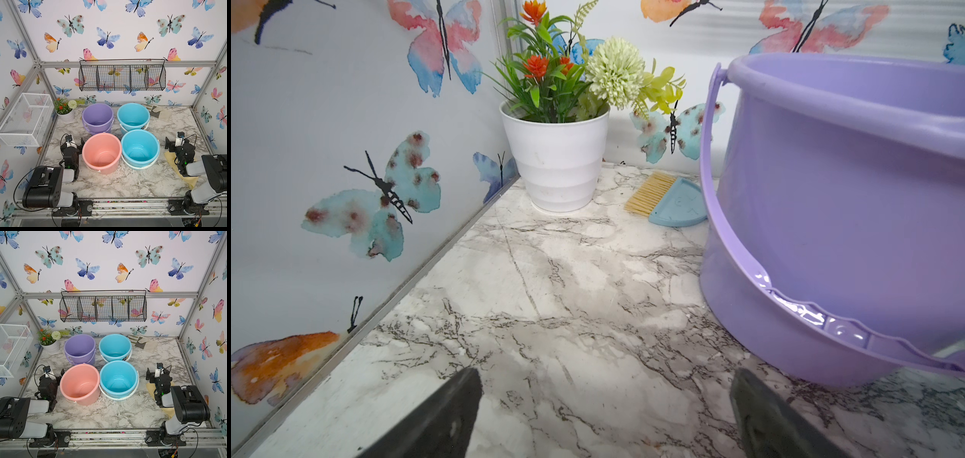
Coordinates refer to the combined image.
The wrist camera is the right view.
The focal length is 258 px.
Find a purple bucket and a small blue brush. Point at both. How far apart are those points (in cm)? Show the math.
Purple bucket: at (842, 213), depth ~ 11.2 cm
Small blue brush: at (668, 200), depth ~ 35.7 cm
Offset in the image plane ~ 3.7 cm
Depth offset = 35.7 - 11.2 = 24.5 cm
Straight-line distance = sqrt(offset in the image plane**2 + depth offset**2) = sqrt(3.7**2 + 24.5**2) = 24.8 cm
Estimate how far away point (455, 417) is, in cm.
8.5
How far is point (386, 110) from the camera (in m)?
0.266
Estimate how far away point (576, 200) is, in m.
0.333
